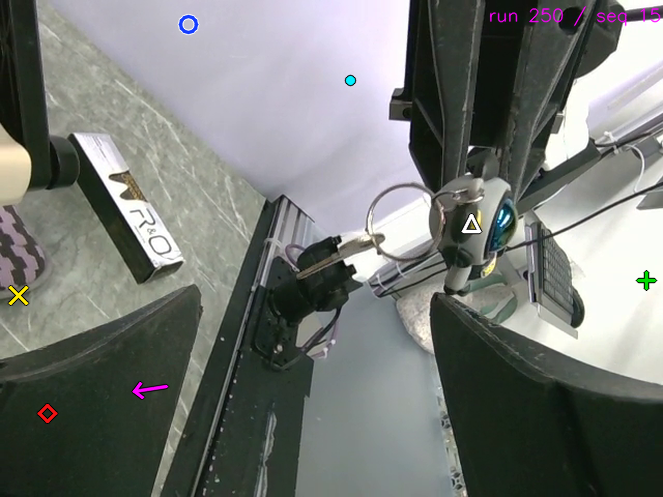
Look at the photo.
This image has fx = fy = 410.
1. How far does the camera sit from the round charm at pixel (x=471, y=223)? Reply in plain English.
The distance from the camera to the round charm at pixel (x=471, y=223) is 10.4 centimeters.
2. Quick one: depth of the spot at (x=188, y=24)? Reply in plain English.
The camera sees the spot at (x=188, y=24) at a depth of 64.9 centimeters.
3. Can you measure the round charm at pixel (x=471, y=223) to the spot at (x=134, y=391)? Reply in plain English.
The distance separating the round charm at pixel (x=471, y=223) and the spot at (x=134, y=391) is roughly 9.5 centimeters.
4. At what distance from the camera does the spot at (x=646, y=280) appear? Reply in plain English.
From the lens, the spot at (x=646, y=280) is about 100.2 centimeters away.
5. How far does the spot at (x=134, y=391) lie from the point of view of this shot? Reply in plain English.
The z-distance from the camera to the spot at (x=134, y=391) is 10.0 centimeters.
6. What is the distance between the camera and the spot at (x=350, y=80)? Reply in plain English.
Relative to the camera, the spot at (x=350, y=80) sits at a depth of 69.4 centimeters.
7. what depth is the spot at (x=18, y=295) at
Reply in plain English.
From the lens, the spot at (x=18, y=295) is about 35.7 centimeters away.
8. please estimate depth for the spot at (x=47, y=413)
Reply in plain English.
The spot at (x=47, y=413) sits 7.0 centimeters from the camera.
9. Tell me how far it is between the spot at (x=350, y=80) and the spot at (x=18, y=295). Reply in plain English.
The distance from the spot at (x=350, y=80) to the spot at (x=18, y=295) is 56.8 centimeters.
